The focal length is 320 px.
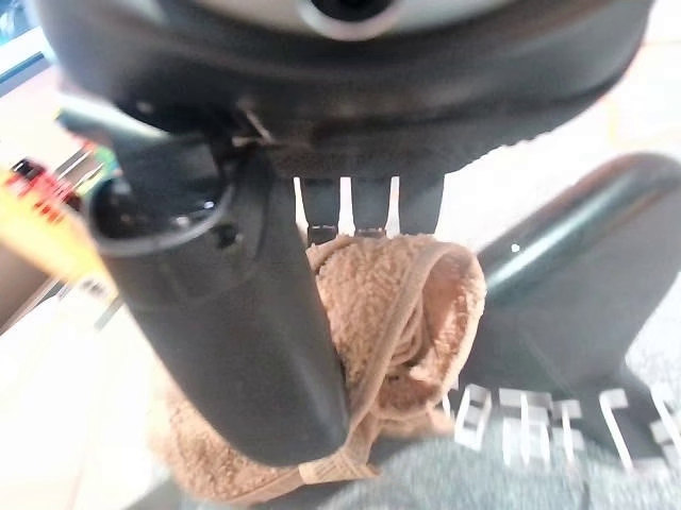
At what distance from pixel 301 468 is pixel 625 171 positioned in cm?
20.0

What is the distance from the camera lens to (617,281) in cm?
15.4

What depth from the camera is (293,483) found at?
0.11m

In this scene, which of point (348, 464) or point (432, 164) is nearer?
point (432, 164)

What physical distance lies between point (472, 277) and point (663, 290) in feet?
0.41

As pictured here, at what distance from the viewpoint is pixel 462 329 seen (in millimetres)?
101

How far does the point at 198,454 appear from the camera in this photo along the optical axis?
12.0cm

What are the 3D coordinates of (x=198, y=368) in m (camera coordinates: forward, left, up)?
(0.061, 0.027, -0.020)

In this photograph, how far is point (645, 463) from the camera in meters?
0.14

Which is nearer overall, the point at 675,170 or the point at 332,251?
the point at 332,251

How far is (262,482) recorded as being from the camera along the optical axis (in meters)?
0.11

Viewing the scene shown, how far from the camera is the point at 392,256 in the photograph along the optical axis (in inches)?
3.76

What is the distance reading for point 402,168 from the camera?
6.7 cm

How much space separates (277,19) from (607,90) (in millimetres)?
51

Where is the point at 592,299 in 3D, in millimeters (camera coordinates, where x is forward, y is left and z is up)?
(155, -122, -16)

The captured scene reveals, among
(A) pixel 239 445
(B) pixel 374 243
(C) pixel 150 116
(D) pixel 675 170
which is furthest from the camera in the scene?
(D) pixel 675 170

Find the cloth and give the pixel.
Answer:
[393,320]

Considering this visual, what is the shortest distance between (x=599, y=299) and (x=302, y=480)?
0.512 ft
